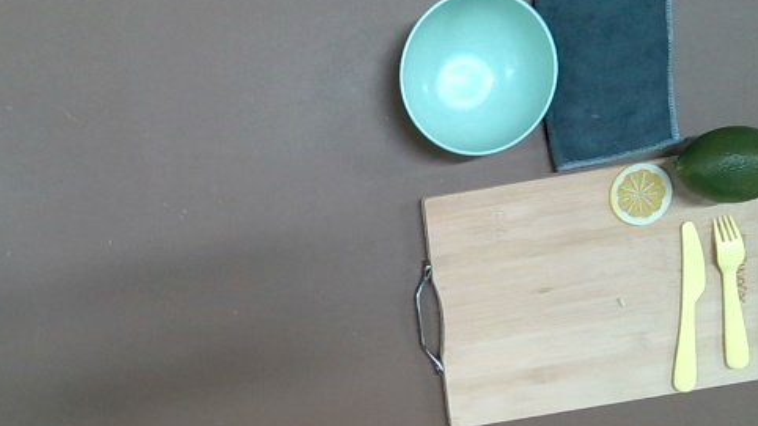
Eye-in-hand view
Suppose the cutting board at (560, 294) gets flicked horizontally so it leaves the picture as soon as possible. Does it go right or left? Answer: right
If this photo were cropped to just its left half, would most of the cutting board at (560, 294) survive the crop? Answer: no
